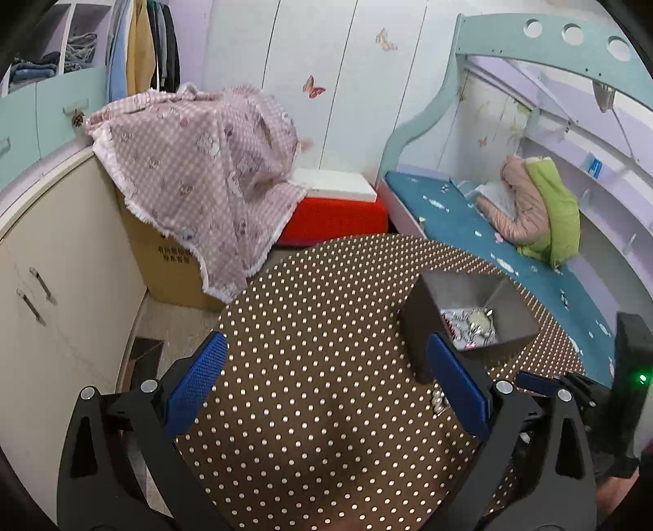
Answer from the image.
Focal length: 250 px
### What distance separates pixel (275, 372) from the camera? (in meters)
about 0.203 m

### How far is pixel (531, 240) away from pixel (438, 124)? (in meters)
about 0.898 m

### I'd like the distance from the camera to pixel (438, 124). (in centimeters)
about 129.6 cm

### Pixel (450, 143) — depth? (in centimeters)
about 138.8 cm

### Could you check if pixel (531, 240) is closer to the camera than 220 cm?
yes

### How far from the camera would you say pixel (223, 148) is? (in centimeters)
about 59.8 cm

